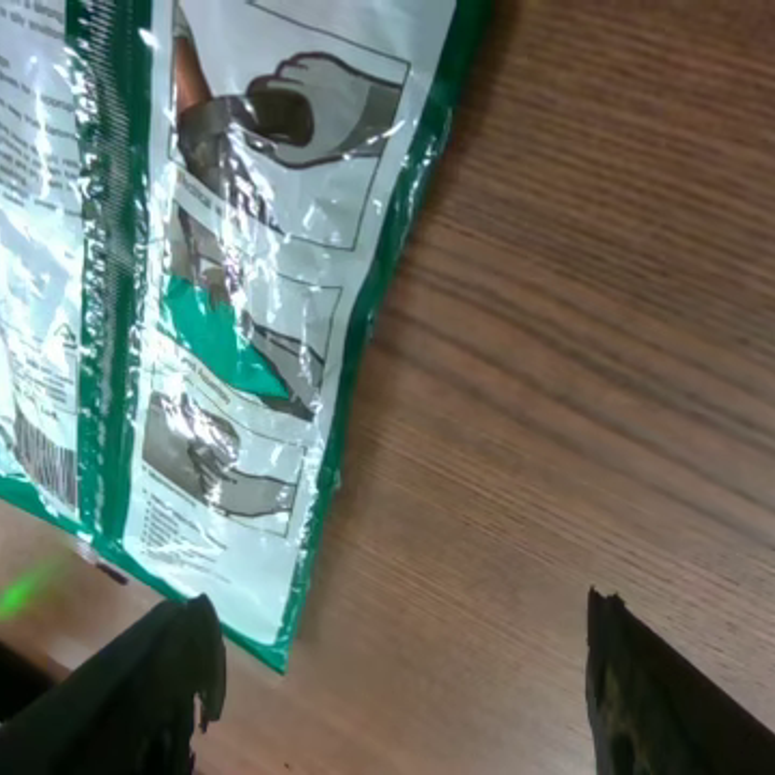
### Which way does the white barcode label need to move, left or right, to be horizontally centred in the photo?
right

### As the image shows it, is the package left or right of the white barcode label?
right

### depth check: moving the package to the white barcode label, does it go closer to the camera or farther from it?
farther

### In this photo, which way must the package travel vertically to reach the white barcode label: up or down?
down

